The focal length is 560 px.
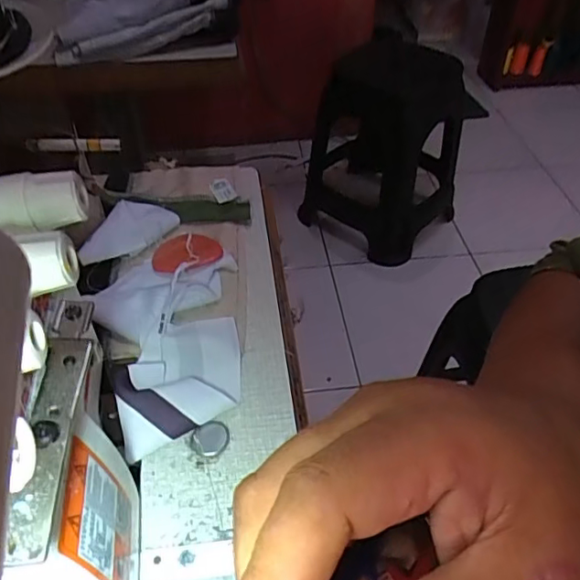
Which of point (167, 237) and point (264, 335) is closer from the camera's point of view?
point (264, 335)

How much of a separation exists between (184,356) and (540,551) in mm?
251

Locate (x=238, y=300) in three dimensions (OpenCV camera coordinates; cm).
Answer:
(-3.7, 0.8, 40.1)

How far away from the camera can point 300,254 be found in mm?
1595

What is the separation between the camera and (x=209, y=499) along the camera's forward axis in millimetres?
299

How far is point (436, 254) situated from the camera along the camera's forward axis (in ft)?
5.41

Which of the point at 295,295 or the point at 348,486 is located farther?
the point at 295,295

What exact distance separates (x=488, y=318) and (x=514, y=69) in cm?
177.6

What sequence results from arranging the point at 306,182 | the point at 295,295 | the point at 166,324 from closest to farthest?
the point at 166,324
the point at 295,295
the point at 306,182

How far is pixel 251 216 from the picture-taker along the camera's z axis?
18.14 inches

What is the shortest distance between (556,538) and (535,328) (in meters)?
0.17

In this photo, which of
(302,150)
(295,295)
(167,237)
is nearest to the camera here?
(167,237)

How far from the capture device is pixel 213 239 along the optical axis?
1.424 feet

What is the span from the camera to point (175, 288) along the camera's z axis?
379 mm

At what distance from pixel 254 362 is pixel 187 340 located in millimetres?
47

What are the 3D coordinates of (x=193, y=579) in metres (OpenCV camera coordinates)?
(-0.047, 0.141, 0.272)

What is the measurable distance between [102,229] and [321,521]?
34.6 centimetres

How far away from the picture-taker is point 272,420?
1.095ft

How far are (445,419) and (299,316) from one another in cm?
127.4

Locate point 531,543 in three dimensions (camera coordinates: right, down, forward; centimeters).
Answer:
(6.4, 6.7, 14.7)

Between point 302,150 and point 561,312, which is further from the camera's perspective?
point 302,150

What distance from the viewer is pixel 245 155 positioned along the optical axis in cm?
204.0

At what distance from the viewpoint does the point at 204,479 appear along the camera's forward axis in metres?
0.31
